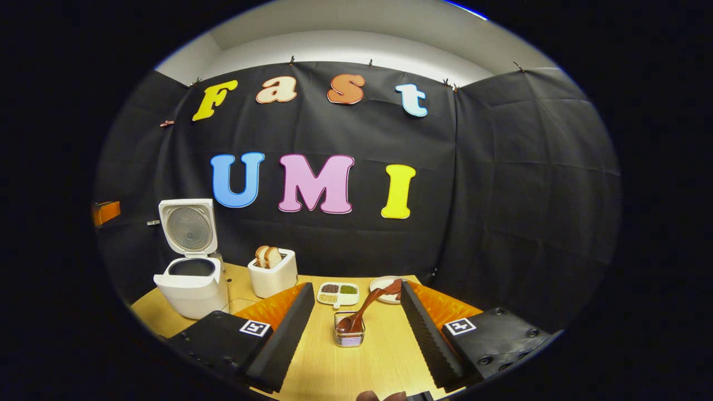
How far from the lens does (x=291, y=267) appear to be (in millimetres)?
638

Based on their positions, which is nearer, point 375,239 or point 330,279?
point 330,279

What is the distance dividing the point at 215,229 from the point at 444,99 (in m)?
1.566

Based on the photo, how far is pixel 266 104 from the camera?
0.762m

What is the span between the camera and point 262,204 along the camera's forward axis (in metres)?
0.821

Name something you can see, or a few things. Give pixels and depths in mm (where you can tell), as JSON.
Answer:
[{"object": "wire chopstick holder", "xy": [350, 336]}, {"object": "cooker", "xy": [192, 289]}, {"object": "wooden table", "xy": [367, 362]}, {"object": "wooden spoon", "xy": [370, 299], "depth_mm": 394}, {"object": "white toaster", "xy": [273, 274], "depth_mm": 515}]

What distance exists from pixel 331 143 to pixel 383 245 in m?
0.644

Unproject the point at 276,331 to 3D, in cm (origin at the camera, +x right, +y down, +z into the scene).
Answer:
(-4.3, 7.7, 6.6)

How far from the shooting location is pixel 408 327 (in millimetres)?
410

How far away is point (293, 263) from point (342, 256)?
0.292m

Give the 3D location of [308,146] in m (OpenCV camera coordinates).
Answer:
(-0.239, -0.323, 0.825)

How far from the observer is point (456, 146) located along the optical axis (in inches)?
37.87

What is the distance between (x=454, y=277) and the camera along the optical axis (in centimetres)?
82.4

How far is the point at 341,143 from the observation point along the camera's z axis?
33.23 inches

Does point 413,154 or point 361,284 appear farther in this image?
point 413,154

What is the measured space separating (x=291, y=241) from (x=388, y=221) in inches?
20.19

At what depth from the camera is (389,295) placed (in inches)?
23.69
